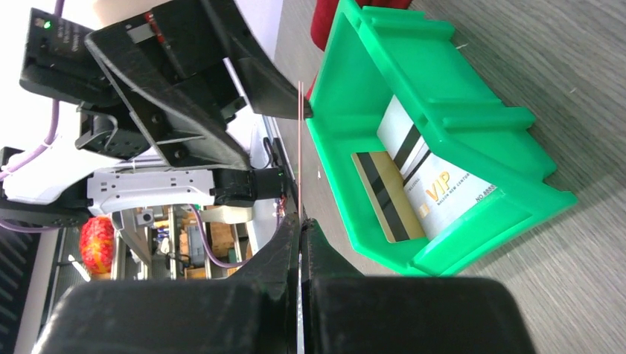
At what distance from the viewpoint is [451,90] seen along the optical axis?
7.29 inches

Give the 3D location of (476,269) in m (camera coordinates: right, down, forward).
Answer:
(0.118, 0.067, 0.231)

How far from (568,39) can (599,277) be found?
0.401ft

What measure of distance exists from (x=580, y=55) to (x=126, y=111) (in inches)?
13.89

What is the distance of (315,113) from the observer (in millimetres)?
292

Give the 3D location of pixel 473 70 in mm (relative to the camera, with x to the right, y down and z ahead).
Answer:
(107, -71, 216)

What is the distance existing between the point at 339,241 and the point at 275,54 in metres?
0.432

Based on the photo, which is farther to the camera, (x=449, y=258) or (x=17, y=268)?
(x=17, y=268)

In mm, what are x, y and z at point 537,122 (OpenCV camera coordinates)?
(128, -31, 183)

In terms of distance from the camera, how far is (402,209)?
10.05 inches

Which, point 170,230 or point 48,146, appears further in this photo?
point 170,230

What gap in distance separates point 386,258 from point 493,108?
0.386 feet

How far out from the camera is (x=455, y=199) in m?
0.214

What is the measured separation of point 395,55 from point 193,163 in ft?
0.513

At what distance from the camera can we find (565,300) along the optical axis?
17.6 centimetres

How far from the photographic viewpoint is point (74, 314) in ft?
0.104

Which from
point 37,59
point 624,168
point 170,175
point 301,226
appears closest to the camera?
point 301,226

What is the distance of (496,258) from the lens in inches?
8.50

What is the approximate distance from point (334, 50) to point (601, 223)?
0.198 m

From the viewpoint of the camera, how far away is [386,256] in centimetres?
22.9

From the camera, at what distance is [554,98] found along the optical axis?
0.174 meters

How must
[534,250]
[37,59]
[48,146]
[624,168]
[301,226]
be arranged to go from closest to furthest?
[301,226]
[624,168]
[534,250]
[37,59]
[48,146]

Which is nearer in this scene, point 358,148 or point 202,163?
point 202,163
